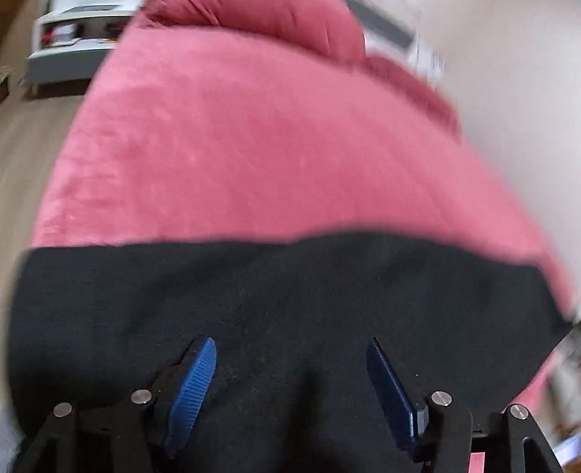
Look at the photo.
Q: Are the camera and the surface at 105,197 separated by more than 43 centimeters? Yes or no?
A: no
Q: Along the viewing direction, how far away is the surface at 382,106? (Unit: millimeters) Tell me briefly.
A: From where the picture was taken, the surface at 382,106 is about 834 millimeters away.
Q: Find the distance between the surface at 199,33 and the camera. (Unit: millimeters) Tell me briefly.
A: From where the picture was taken, the surface at 199,33 is about 686 millimeters away.
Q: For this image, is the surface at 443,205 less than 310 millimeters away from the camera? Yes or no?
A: no
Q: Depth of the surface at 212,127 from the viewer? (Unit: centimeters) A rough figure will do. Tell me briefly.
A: The surface at 212,127 is at a depth of 34 centimeters.
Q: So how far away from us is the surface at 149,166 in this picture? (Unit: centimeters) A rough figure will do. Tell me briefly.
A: The surface at 149,166 has a depth from the camera of 26 centimeters.
